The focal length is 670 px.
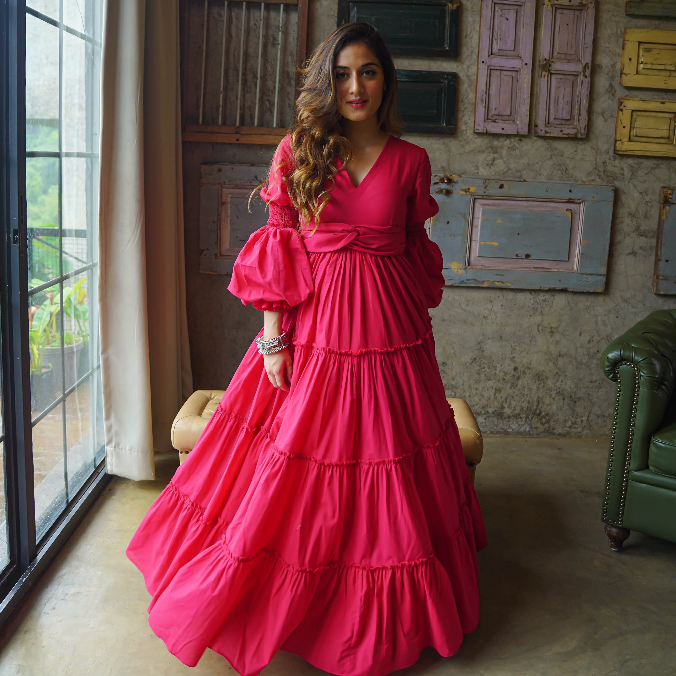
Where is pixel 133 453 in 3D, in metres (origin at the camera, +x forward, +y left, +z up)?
(2.84, 0.87, -0.49)

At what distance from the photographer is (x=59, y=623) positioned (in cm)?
201

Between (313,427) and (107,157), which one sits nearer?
(313,427)

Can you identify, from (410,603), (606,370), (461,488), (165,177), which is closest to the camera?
(410,603)

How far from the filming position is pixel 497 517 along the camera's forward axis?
2.83 m

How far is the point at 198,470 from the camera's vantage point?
2043mm

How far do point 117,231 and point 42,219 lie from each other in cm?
45

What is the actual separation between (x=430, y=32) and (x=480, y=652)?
2.82 metres

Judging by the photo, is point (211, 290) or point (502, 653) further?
point (211, 290)

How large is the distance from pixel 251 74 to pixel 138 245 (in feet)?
3.97

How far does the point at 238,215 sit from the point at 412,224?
5.11ft

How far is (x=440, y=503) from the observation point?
1899mm

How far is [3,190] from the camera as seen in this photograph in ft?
6.44

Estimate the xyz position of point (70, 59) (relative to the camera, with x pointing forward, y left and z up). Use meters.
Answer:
(2.44, 0.98, 1.02)

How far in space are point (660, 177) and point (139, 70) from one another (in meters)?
2.66

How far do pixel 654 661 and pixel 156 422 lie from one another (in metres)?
2.30

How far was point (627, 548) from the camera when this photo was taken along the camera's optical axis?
262 centimetres

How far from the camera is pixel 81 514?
2.62 meters

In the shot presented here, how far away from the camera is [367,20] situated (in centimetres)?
332

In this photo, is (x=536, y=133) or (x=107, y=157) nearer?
(x=107, y=157)

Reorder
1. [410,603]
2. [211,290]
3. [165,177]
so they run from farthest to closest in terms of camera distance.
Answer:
[211,290]
[165,177]
[410,603]

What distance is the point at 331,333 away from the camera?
1870mm

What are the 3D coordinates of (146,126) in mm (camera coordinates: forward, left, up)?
(2920, 842, 927)
